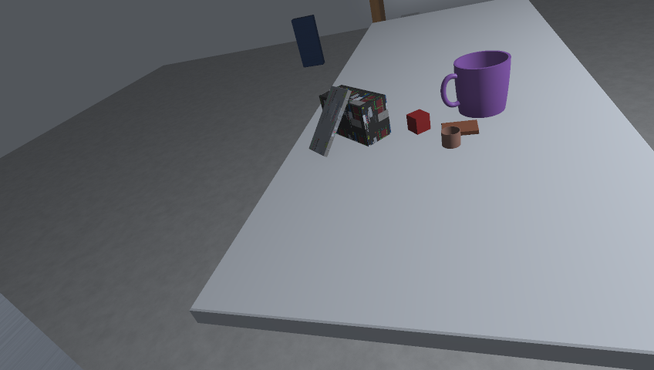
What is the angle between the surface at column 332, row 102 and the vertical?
41°

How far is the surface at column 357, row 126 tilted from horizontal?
90°

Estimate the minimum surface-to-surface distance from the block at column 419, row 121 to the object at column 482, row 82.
4.3 cm

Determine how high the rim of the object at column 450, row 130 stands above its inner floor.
2.2 cm

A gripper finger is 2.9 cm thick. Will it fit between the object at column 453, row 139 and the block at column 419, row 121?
Yes

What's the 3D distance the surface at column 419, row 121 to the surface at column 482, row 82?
12.5 cm

